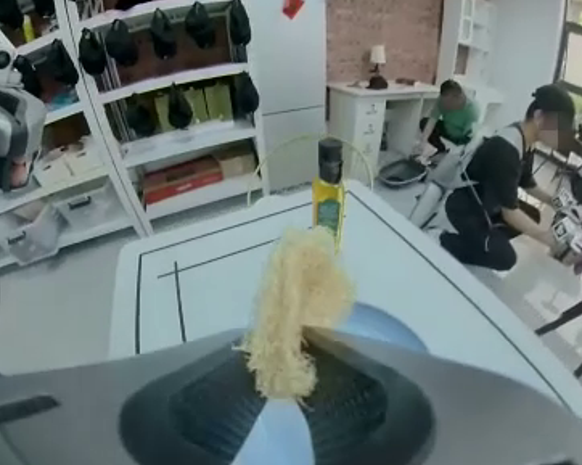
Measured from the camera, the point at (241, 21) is one hundred two centimetres away.
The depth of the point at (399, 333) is thirty centimetres.
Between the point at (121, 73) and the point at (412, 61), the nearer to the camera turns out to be the point at (121, 73).
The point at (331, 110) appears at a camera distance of two hundred twelve centimetres.
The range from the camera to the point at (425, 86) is two hundred eleven centimetres.
